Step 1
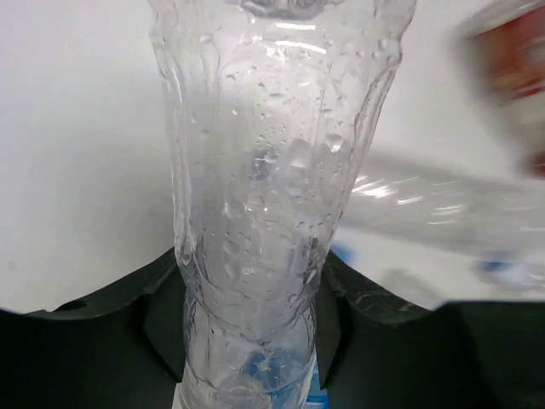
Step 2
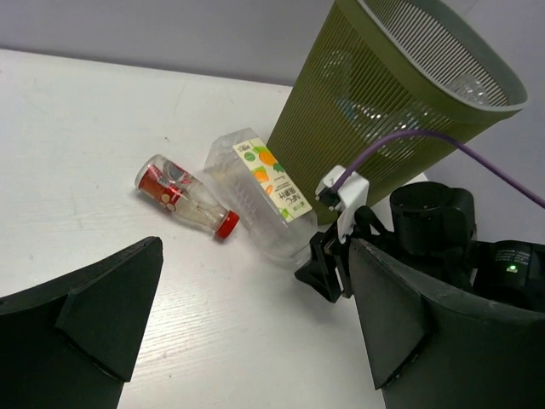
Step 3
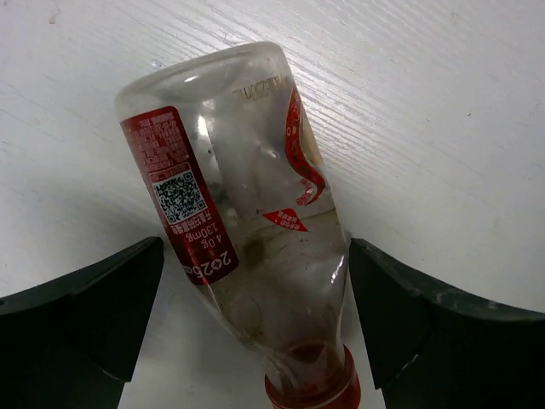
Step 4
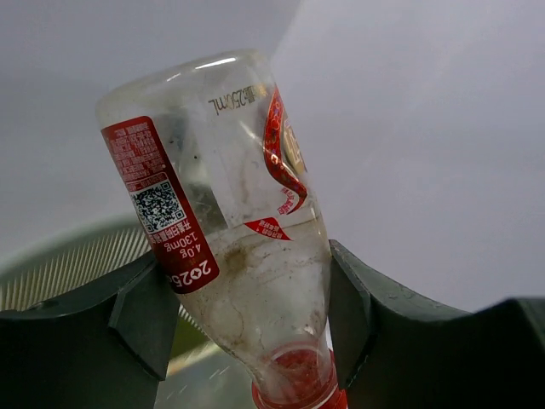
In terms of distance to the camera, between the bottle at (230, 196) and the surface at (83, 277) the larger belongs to the surface at (83, 277).
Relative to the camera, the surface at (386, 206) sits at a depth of 0.55 m.
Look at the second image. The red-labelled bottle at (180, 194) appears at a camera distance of 0.45 m.
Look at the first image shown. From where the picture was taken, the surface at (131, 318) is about 0.07 m away.
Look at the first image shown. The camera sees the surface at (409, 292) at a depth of 0.32 m.
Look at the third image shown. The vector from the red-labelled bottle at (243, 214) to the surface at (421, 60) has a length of 0.10 m.
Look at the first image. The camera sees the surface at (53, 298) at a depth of 0.28 m.
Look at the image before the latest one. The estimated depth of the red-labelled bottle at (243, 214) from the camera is 0.10 m.
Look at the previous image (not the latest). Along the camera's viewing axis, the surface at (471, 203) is 0.15 m out.
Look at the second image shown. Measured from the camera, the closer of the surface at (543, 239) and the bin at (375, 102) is the bin at (375, 102).
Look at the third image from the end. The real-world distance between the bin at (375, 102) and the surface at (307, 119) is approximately 0.12 m.
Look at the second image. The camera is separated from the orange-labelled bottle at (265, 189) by 0.46 m.
